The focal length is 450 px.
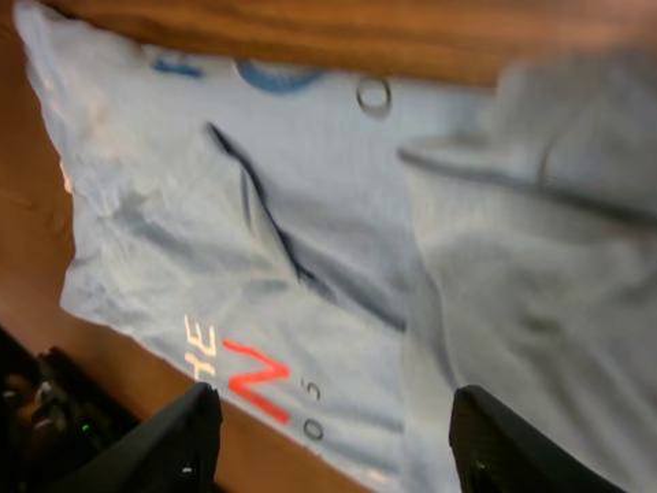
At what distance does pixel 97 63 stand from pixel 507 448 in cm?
26.5

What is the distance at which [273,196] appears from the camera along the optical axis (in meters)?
0.213

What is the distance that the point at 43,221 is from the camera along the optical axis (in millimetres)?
434

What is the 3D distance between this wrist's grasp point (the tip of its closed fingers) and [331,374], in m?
0.149

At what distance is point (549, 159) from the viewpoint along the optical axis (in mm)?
142

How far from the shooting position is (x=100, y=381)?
0.486 metres

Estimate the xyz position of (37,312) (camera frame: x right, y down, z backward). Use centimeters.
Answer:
(-35.7, 8.1, -54.5)

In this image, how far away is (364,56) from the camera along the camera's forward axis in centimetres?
17.2

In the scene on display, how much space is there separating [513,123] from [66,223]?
15.40 inches

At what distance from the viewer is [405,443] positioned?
0.709 feet

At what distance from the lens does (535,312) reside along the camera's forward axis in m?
0.160

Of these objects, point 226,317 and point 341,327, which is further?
point 226,317

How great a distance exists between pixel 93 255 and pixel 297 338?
0.689ft

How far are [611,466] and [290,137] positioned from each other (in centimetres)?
18.1

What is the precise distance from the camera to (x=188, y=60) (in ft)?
0.691

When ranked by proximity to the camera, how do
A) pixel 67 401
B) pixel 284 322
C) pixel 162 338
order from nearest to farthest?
pixel 284 322 → pixel 162 338 → pixel 67 401

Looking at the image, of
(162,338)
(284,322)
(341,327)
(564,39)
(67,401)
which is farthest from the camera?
(67,401)

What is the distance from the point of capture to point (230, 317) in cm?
27.8

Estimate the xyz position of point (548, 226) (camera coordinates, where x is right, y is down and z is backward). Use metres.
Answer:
(0.073, -0.007, -0.146)

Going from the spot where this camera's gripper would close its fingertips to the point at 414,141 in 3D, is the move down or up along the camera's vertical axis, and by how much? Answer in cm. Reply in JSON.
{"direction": "up", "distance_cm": 7.4}

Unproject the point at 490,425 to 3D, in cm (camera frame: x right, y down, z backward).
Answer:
(2.7, 2.9, -7.3)

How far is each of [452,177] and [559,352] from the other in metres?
0.075

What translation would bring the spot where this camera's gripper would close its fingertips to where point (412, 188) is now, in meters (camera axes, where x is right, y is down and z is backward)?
(0.031, -0.057, -0.075)

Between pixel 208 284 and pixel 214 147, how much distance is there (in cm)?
9.4

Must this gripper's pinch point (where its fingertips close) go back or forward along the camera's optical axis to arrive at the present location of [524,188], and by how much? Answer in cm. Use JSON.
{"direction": "forward", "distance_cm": 5.2}

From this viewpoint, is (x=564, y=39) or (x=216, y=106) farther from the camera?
(x=216, y=106)
